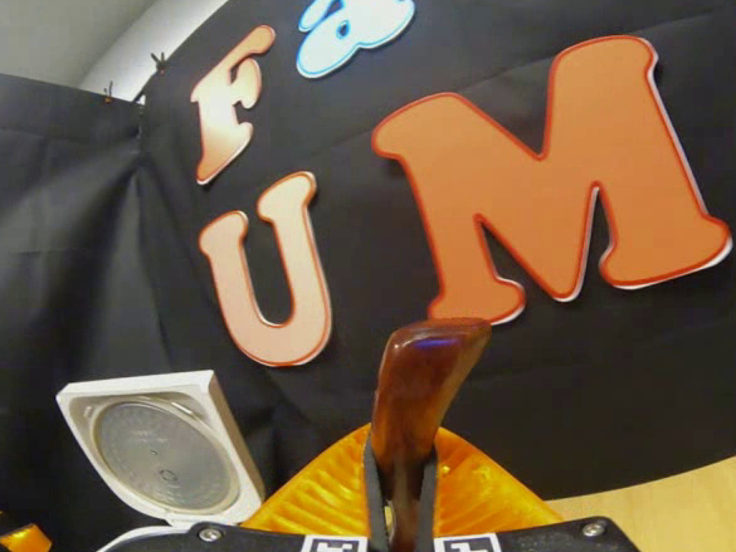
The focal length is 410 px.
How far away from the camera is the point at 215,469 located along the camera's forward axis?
37.5cm

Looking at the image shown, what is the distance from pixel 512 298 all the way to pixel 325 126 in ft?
1.228

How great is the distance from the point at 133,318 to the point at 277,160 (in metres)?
0.674

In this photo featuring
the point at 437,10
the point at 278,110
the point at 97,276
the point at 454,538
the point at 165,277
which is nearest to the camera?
the point at 454,538

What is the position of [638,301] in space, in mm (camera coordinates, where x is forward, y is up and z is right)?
(362, -36, 288)

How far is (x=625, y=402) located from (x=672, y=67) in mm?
447

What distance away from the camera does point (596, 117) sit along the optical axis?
34.9 centimetres

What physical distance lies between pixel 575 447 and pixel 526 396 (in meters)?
0.112

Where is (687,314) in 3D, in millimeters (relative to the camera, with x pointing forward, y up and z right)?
(335, -57, 344)

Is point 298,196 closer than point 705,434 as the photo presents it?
No

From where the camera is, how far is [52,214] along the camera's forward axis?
84.9 cm

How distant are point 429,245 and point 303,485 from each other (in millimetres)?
406

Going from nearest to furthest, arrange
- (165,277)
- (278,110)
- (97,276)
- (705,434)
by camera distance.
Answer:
(705,434), (278,110), (165,277), (97,276)

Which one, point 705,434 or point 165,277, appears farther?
point 165,277

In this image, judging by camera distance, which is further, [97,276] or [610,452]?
[97,276]

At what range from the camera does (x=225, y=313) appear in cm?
68.2

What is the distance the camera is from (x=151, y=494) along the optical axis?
0.399 m

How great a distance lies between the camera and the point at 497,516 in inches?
3.22

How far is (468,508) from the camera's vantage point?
0.086 meters

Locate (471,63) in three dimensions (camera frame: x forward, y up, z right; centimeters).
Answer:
(41.8, 29.5, 12.4)

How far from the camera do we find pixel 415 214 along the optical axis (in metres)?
0.482

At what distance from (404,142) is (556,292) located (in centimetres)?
27.3

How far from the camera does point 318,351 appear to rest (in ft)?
1.942
